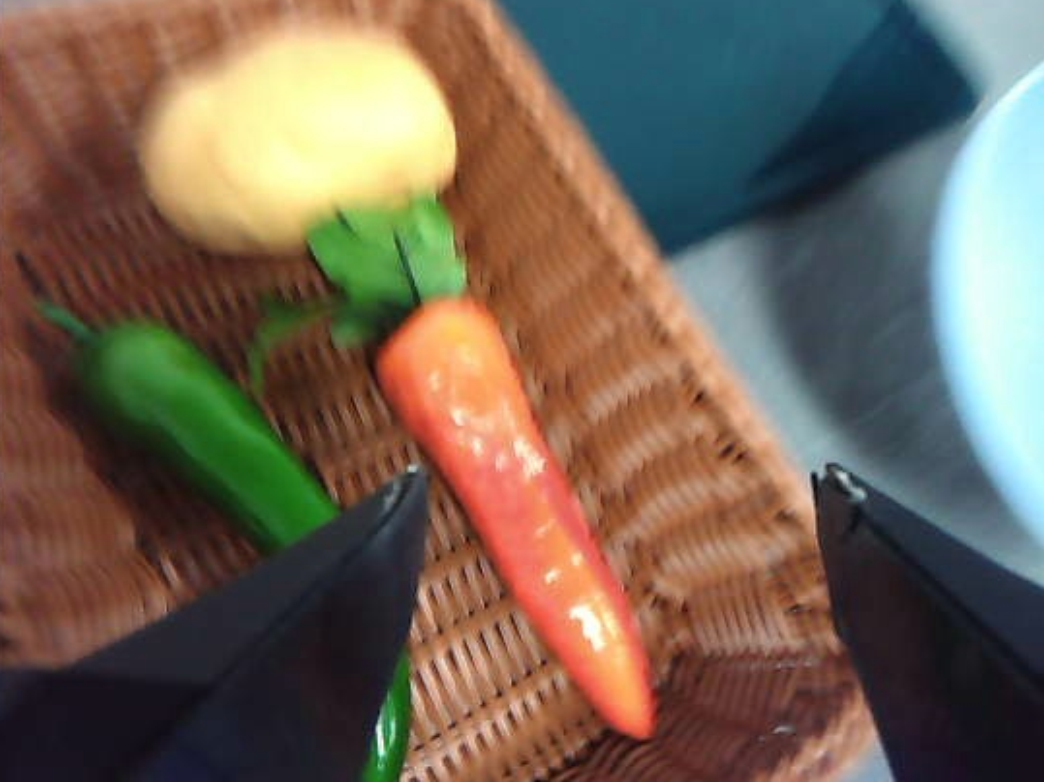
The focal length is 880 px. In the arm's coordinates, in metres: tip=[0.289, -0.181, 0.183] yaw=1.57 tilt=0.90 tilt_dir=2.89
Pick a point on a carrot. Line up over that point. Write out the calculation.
Carrot: at (506, 482)
Spot straight below the gripper: (470, 652)
Offset right in the picture: about 0.002 m
Offset up in the picture: about 0.042 m
Picture right, in the arm's axes = (cos(yaw), sin(yaw)) = (cos(1.57), sin(1.57)) = (0.001, 1.000)
Picture up, in the arm's axes = (-sin(yaw), cos(yaw)) = (-1.000, 0.001)
Move = offset right * picture right + offset up * picture up = 0.002 * (0.001, 1.000) + 0.042 * (-1.000, 0.001) = (-0.042, 0.002) m
New position = tip + move = (0.289, -0.181) + (-0.042, 0.002) = (0.247, -0.179) m
Distance to move = sqrt((-0.042)^2 + 0.002^2) = 0.042 m
Lined up to begin with (within 0.02 m)? 0.042 >= 0.02, so no
